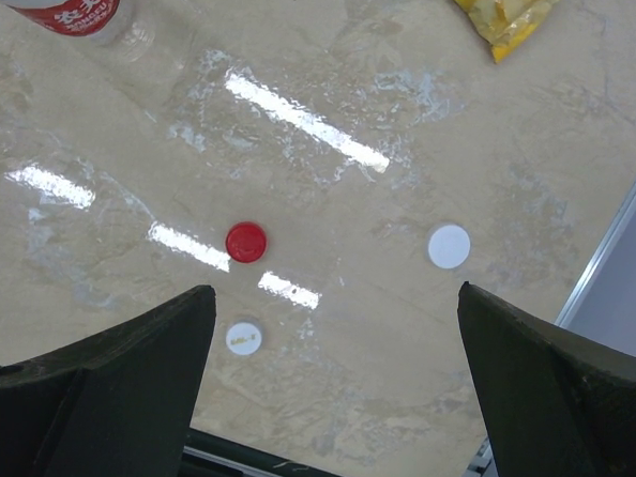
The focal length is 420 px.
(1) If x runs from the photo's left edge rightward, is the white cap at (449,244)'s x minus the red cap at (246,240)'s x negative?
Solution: no
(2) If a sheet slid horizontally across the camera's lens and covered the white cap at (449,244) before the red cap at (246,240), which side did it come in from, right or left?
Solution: right
